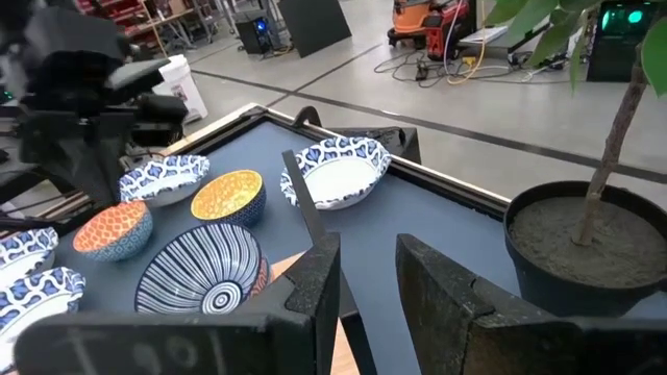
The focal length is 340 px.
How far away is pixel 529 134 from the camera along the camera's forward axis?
6.862 feet

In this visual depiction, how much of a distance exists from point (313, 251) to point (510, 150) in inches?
87.02

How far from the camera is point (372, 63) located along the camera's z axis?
3.77m

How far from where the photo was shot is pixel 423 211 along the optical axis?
0.48m

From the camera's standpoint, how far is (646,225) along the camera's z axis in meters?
0.28

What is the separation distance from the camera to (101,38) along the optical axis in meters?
0.26

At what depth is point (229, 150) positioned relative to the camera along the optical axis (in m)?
0.79

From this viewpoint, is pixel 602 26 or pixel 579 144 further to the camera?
pixel 602 26

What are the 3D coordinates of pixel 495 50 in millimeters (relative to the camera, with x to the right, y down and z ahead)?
(1371, -1206, 2923)

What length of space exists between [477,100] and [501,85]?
28.7 centimetres

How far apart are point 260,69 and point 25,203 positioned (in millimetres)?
4165

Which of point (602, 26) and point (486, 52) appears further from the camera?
point (486, 52)

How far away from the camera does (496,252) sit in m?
0.40

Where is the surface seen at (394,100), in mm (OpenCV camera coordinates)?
(489, -765, 2919)

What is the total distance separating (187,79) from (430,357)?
3987mm

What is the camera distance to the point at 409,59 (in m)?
3.57

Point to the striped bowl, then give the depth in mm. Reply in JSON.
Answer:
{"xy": [203, 274], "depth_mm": 349}

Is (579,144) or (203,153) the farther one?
(579,144)
